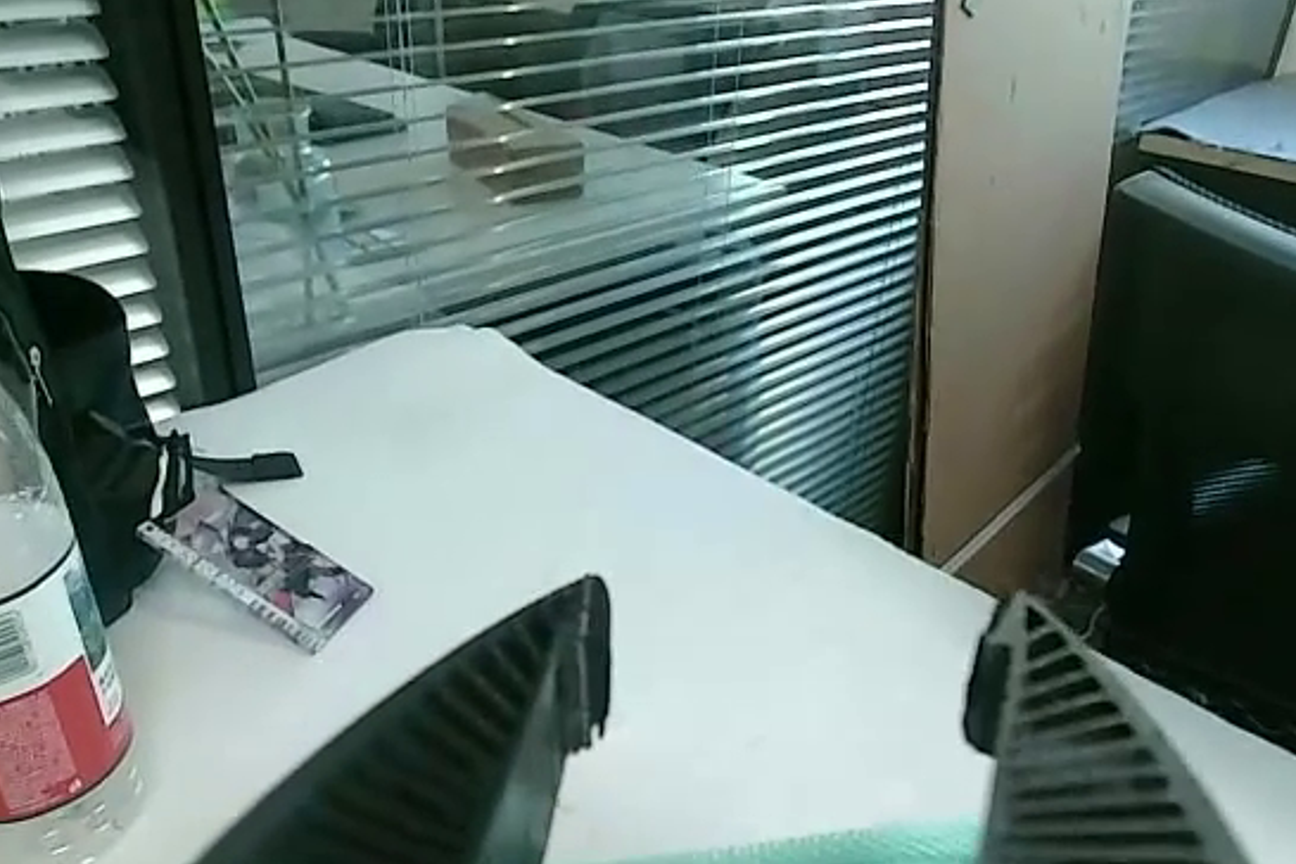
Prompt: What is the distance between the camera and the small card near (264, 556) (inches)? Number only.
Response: 19.3

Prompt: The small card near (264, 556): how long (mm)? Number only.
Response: 90

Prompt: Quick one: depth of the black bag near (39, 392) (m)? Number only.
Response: 0.401

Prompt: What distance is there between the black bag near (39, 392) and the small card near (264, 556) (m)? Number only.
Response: 0.124

